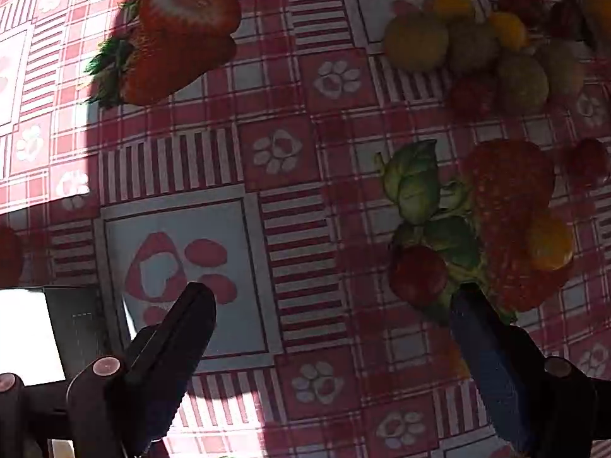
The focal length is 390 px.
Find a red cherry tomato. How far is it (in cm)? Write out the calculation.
Pixel: (417, 274)
Opposite edges: (402, 299), (433, 250)
Span in pixels = √((433 - 402)² + (299 - 250)²) = 58 px
True span ≈ 2.1 cm
Distance from the camera = focal length × true span / span in pixels = 390 × 2.1 / 58 = 14.1 cm
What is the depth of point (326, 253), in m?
0.15
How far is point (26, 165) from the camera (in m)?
0.15
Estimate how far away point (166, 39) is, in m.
0.16
